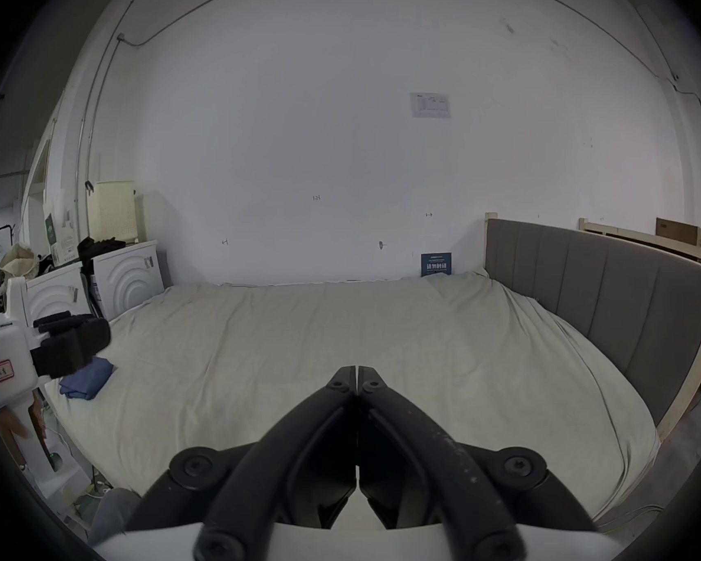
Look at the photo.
sensor-to-spot at pixel (409, 359) distance - 0.54 meters.
the spot at pixel (208, 176) distance from lens - 1.22 meters.
the spot at pixel (179, 145) z-depth - 1.17 meters.
the spot at pixel (475, 372) observed depth - 0.45 meters.
Euclidean the spot at pixel (178, 408)–the spot at pixel (457, 136) - 1.59 meters.
